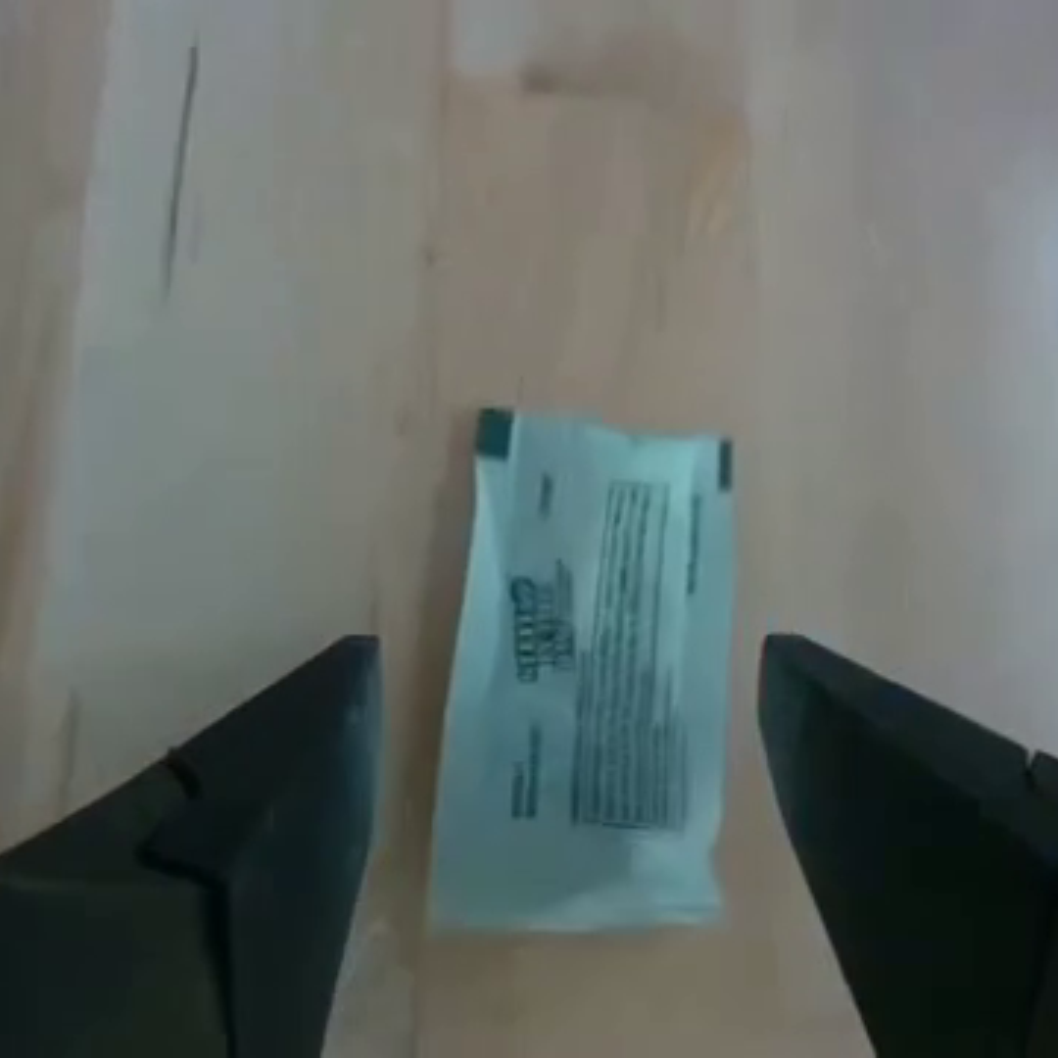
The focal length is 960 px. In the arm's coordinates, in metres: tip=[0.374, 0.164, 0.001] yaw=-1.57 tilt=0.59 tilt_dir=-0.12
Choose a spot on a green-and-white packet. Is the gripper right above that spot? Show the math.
Green-and-white packet: pixel (589, 680)
Where the gripper would land: (585, 691)
Offset right in the picture ≈ 0.000 m
Offset up in the picture ≈ 0.001 m
Picture right, in the arm's axes = (cos(yaw), sin(yaw)) = (cos(-1.57), sin(-1.57)) = (0.001, -1.000)
Picture up, in the arm's axes = (-sin(yaw), cos(yaw)) = (1.000, 0.001)
Move = offset right × picture right + offset up × picture up = 0.000 × (0.001, -1.000) + 0.001 × (1.000, 0.001) = (0.001, 0.000) m
New position = tip + move = (0.374, 0.164) + (0.001, 0.000) = (0.375, 0.164) m
Distance to move = √(0.001² + 0.000²) = 0.001 m
Lined up (within 0.02 m)? 0.001 < 0.02, so yes
